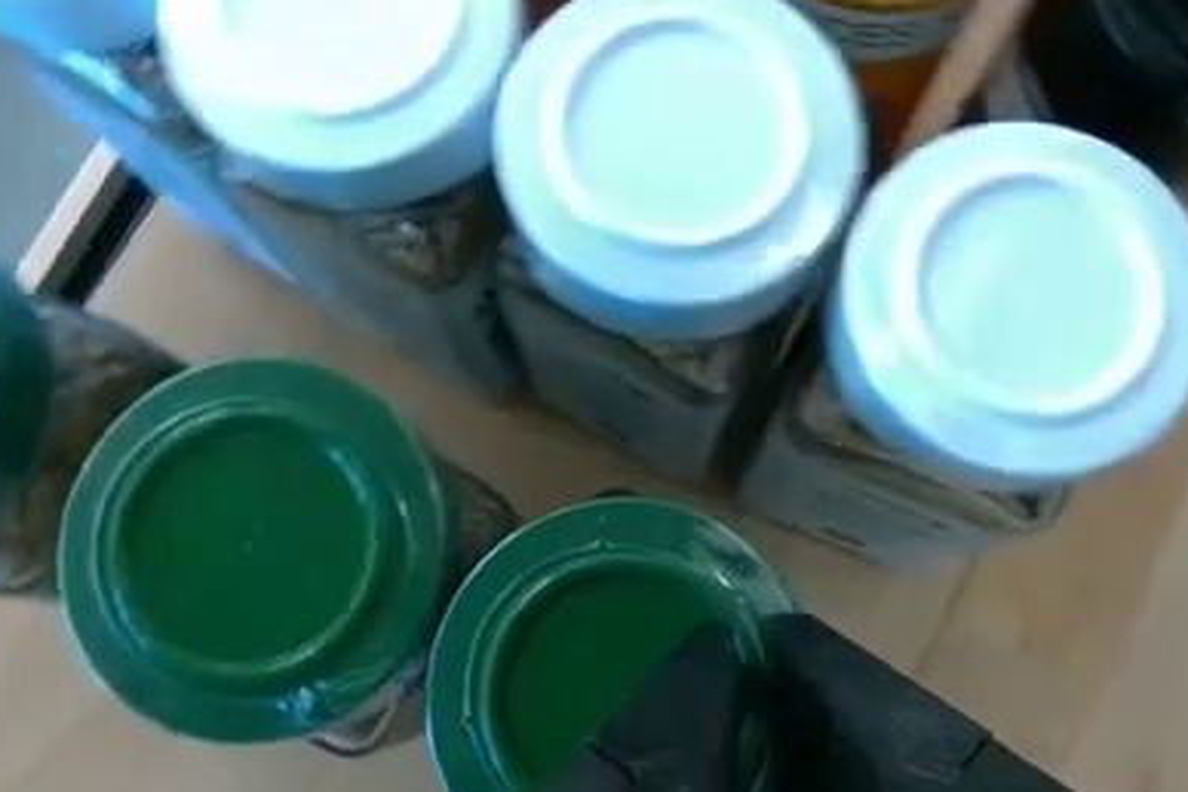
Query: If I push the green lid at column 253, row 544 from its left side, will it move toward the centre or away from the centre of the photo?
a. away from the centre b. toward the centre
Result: b
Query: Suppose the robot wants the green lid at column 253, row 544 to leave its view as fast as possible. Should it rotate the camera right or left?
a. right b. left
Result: a
